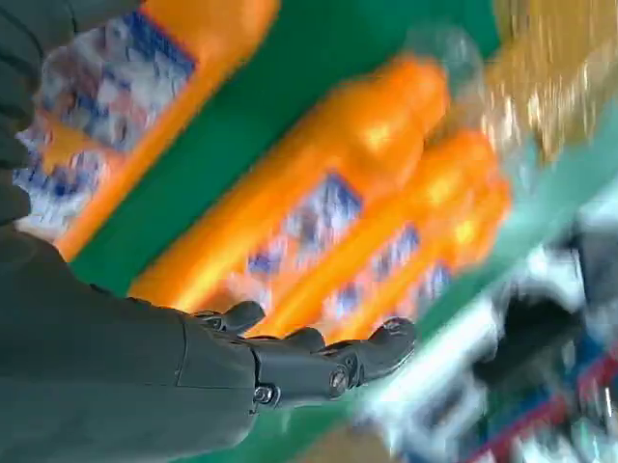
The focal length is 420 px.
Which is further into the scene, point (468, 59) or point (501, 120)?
point (501, 120)
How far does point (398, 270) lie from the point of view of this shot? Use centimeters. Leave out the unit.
36.3
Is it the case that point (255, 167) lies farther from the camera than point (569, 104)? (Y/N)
N
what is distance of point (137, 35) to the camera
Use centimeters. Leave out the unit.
15.7
